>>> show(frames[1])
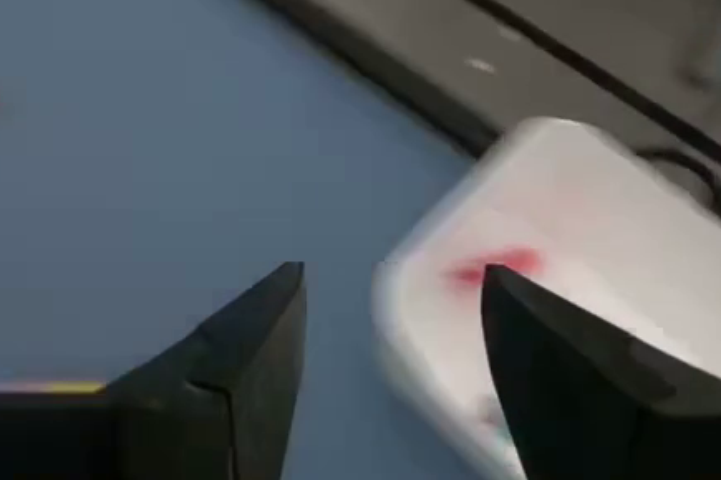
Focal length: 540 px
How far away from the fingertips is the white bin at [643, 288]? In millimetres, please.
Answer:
217
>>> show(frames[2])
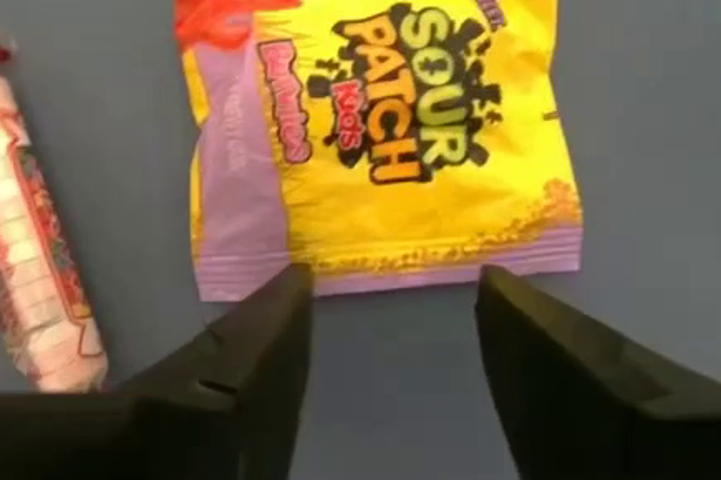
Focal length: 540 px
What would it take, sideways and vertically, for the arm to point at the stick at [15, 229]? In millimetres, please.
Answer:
72 to the left, 15 up
